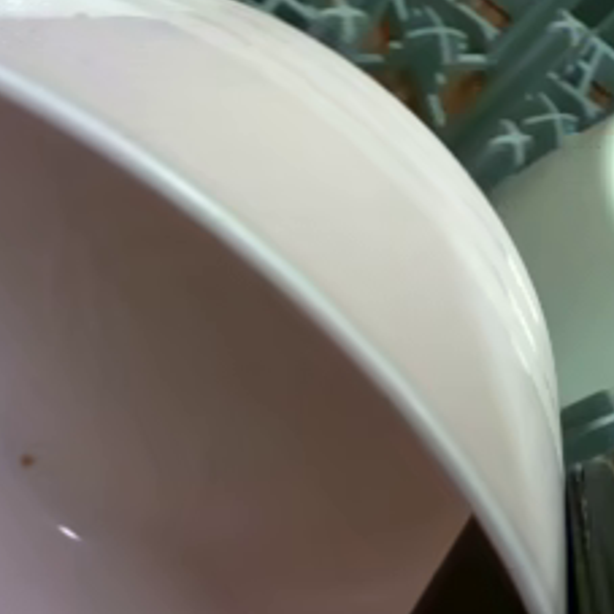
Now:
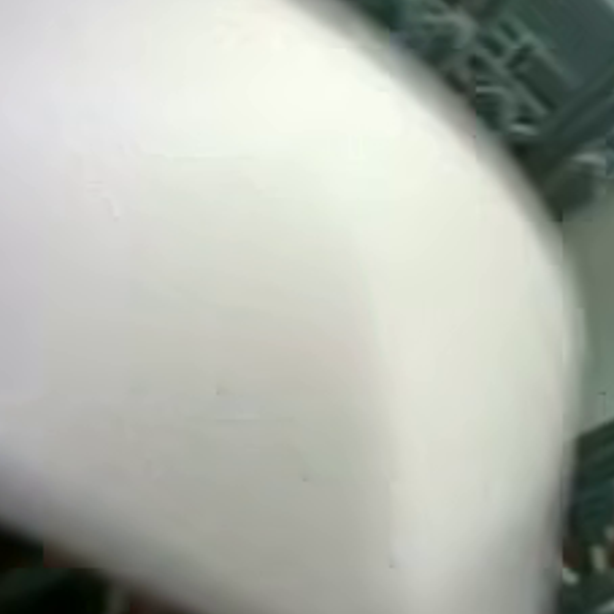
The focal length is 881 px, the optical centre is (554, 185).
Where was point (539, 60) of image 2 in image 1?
out of view
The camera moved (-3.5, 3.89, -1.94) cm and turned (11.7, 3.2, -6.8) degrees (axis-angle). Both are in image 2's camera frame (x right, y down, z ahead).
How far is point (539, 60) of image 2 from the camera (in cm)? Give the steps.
In image 1: out of view, so can't triangulate
Depth ≈ 38.7 cm
